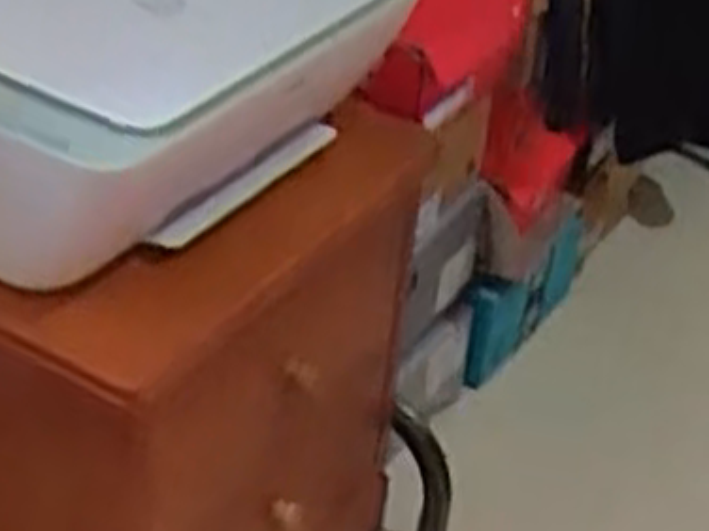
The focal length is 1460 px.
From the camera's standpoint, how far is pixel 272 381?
3.913 ft

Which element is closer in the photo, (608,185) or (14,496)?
(14,496)

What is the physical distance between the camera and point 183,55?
1.117 meters

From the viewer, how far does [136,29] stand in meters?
1.137

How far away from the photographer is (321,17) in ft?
3.750

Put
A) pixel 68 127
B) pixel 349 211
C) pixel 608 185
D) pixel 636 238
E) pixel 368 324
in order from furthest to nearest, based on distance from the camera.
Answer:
pixel 636 238 > pixel 608 185 > pixel 368 324 > pixel 349 211 > pixel 68 127

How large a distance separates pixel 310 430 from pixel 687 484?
57.5cm

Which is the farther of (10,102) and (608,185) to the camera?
(608,185)

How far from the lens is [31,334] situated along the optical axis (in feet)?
3.452

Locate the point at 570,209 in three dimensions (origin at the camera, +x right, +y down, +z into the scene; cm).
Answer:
(27.4, -7.1, 184.3)

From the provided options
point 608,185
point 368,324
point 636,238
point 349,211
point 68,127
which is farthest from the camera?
point 636,238

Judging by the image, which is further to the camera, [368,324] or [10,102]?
[368,324]

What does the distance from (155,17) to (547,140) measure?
1.966 feet

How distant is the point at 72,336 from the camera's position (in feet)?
3.414

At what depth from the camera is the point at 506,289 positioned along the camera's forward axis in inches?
66.97

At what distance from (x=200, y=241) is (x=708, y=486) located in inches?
33.10

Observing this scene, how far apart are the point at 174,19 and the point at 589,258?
3.108 ft

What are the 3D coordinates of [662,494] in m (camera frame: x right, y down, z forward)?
(0.353, 0.263, 1.663)

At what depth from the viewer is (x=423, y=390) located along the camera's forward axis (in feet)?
5.525

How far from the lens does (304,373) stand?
1240mm

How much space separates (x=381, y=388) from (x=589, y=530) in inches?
13.67

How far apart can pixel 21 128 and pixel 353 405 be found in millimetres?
507

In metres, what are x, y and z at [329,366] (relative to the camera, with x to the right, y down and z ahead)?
(-0.022, 0.088, 1.277)
